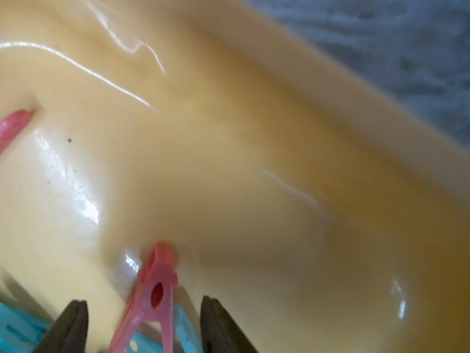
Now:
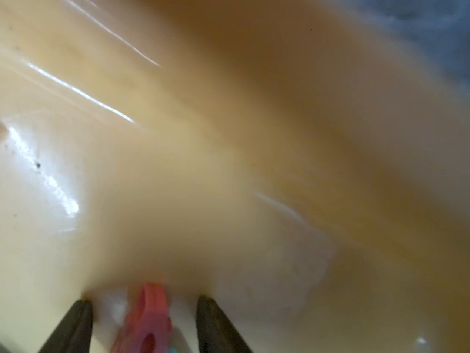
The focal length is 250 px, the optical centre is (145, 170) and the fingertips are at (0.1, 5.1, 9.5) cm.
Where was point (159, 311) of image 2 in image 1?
[167, 265]
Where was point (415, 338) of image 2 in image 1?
[392, 287]
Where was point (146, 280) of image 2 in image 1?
[158, 239]
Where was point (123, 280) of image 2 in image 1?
[139, 238]
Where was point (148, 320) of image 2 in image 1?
[157, 272]
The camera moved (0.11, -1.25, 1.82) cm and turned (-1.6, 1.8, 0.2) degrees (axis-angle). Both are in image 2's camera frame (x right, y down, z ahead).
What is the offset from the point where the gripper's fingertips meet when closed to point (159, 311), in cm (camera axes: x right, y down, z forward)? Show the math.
Same point in image 1: (167, 265)
Lens distortion: small
Corrected for the turn = (167, 265) rotated by (1.6, -1.8, -0.2) degrees = (159, 257)
Parallax in y = 257 − 311 = -54 px
Pixels from centre = 257 − 170 = 87 px
Depth = (focal length × move down − pixels from centre × move ahead) / parallax = (250 × (-1.25) − 87 × 1.82) / (-54) = (-312.5 − 158.34) / (-54) = -470.84 / (-54) = 8.7 cm
Right of the camera ≈ 0.5 cm
Down from the camera ≈ 4.6 cm
From the fingertips = (right, down, depth) − fingertips = (0.5, 4.6, 8.7) − (0.1, 5.1, 9.5) = (0.4, -0.5, -0.8) cm
Between the fingers? yes
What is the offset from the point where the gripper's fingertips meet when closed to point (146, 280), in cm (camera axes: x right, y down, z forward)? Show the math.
Same point in image 1: (158, 239)
Lens distortion: small
Corrected for the turn = (158, 239) rotated by (1.6, -1.8, -0.2) degrees = (150, 231)
Parallax in y = 231 − 280 = -49 px
Pixels from centre = 231 − 170 = 61 px
Depth = (focal length × move down − pixels from centre × move ahead) / parallax = (250 × (-1.25) − 61 × 1.82) / (-49) = (-312.5 − 111.02) / (-49) = -423.52 / (-49) = 8.6 cm
Right of the camera ≈ 0.0 cm
Down from the camera ≈ 3.6 cm
From the fingertips = (right, down, depth) − fingertips = (0.0, 3.6, 8.6) − (0.1, 5.1, 9.5) = (-0.1, -1.5, -0.9) cm
Between the fingers? maybe
